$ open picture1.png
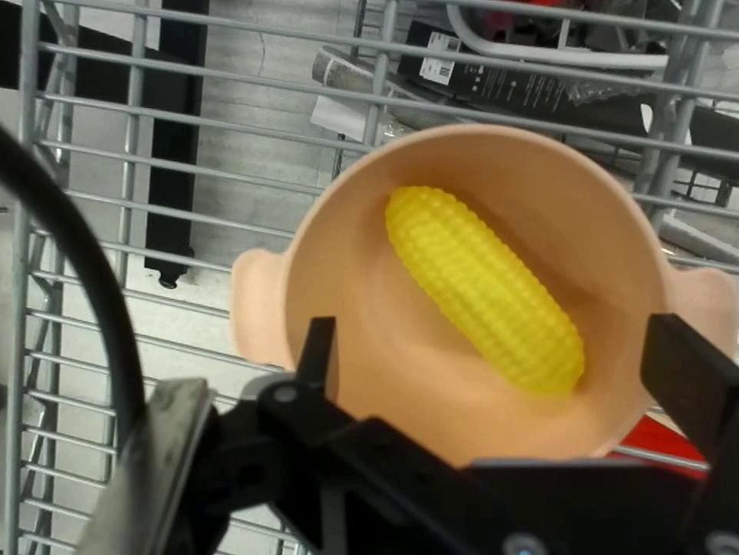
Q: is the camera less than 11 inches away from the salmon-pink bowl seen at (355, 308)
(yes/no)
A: yes
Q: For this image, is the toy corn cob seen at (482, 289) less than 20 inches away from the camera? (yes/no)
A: yes
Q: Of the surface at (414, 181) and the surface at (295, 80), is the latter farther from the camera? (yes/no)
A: yes
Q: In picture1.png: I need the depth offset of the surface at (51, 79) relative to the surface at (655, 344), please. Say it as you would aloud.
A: four inches
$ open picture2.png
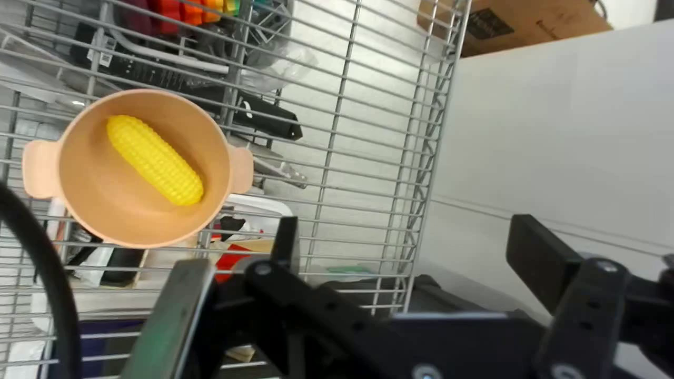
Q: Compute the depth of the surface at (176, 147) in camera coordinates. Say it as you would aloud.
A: thirteen inches
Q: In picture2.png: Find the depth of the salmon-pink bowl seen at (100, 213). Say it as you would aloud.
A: eleven inches
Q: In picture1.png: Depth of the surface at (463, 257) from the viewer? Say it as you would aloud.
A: seven inches
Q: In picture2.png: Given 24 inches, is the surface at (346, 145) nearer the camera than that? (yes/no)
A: no
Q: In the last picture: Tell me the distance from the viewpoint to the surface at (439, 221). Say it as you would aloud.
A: forty-three inches
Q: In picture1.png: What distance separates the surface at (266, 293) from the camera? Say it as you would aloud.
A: seven inches
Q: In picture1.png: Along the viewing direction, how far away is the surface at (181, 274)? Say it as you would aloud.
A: thirty-seven inches
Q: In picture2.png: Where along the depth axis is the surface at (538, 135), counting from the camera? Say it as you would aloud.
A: thirty-six inches
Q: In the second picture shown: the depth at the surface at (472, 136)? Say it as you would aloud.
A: forty-two inches
